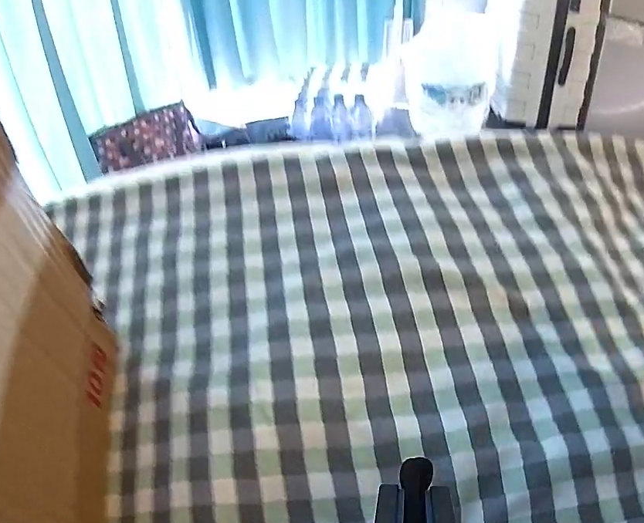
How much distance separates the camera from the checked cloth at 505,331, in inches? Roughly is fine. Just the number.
8

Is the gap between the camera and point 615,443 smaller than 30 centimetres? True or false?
true

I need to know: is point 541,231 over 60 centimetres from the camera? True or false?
false

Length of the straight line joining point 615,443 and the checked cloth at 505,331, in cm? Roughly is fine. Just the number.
7

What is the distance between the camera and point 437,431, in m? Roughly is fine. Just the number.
0.17

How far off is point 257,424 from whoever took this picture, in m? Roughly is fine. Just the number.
0.17

